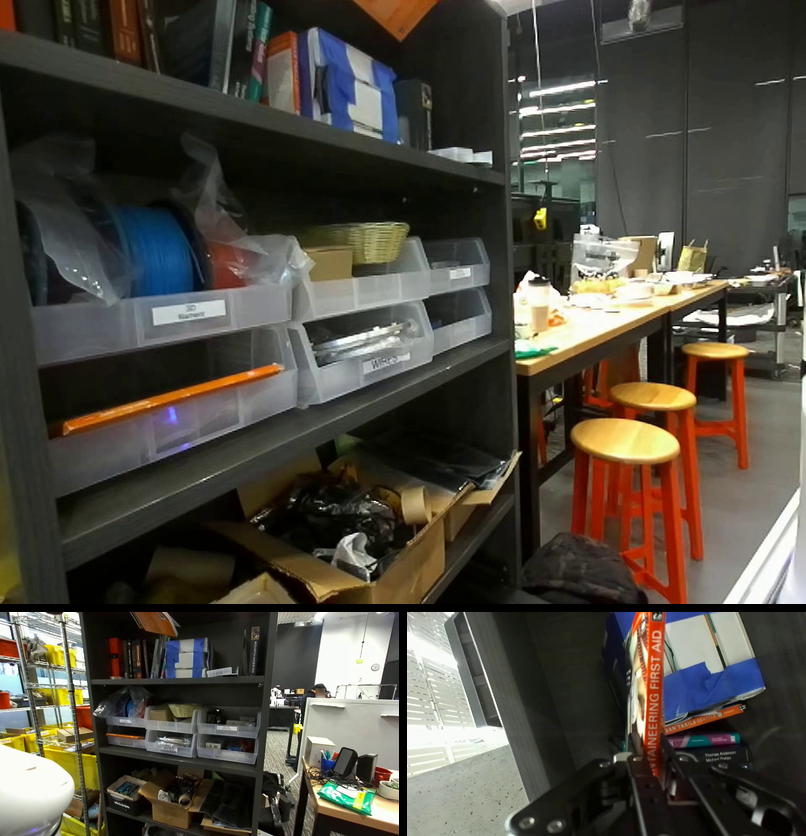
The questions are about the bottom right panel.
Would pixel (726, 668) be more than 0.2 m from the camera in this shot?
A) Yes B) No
A)
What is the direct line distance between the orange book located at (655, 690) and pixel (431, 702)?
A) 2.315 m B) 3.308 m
B)
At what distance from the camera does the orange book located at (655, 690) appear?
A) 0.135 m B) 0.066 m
A)
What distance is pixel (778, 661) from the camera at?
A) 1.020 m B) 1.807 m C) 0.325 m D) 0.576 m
C)
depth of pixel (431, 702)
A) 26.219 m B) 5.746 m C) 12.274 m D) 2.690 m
D)
